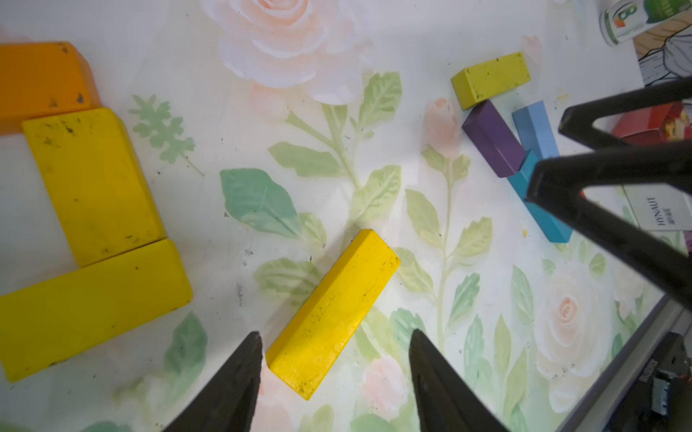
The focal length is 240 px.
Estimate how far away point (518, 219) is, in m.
0.232
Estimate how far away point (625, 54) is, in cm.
36.7
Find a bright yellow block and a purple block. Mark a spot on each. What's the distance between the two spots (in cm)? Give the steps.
Bright yellow block: at (63, 315), depth ≈ 9.6 cm
Purple block: at (486, 128), depth ≈ 20.5 cm
Offset in the image plane ≈ 25.6 cm
Depth offset = 20.5 − 9.6 = 10.9 cm
Distance = √(offset in the image plane² + depth offset²) = √(25.6² + 10.9²) = 27.8 cm
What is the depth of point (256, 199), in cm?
14.1
